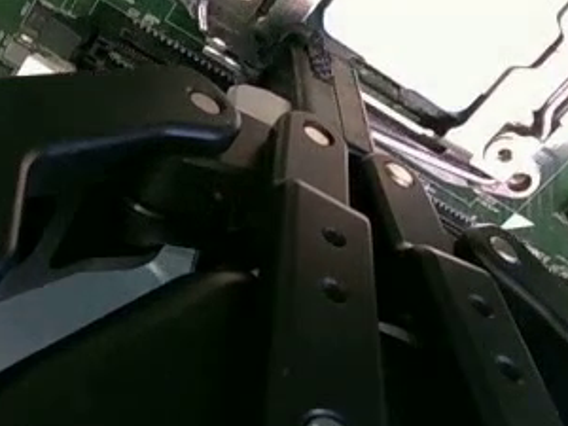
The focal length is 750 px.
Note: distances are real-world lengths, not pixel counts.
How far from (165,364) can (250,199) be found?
0.128 ft

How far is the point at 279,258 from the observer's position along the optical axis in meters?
0.087

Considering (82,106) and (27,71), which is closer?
(82,106)

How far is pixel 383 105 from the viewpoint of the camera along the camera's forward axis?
164mm

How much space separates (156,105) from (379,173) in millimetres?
39

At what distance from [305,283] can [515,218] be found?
0.118m

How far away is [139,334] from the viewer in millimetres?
79

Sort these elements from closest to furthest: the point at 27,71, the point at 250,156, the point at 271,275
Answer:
1. the point at 271,275
2. the point at 250,156
3. the point at 27,71

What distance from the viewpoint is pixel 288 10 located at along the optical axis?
0.147 m

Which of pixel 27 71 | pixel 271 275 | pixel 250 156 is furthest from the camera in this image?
pixel 27 71

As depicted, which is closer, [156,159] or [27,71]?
[156,159]

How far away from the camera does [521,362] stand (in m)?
0.091

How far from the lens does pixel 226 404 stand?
0.251 feet

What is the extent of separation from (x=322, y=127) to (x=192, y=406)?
0.196 ft

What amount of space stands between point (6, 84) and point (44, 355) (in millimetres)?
39

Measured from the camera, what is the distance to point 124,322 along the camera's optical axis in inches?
3.12

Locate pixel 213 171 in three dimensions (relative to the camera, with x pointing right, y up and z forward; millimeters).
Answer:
(-10, 6, 109)

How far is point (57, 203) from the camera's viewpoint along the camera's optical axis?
9.6 cm

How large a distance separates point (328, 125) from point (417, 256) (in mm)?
30

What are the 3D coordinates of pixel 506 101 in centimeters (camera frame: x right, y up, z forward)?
(4.8, 2.4, 16.2)

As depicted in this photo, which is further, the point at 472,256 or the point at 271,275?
the point at 472,256

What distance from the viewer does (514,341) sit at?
95mm

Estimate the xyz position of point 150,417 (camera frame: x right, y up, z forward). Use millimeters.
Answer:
(-12, -19, 71)
